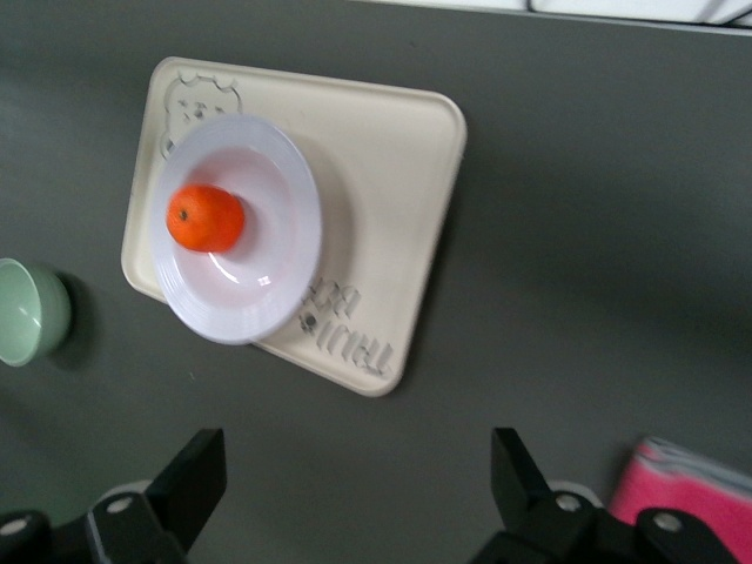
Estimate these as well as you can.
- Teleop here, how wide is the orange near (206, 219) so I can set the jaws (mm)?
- Somewhere near 73 mm.
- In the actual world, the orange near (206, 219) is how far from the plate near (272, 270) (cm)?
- Roughly 8.1 cm.
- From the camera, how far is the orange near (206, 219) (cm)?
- Close to 43.1 cm.
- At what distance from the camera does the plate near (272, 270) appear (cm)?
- 46.7 cm, roughly.
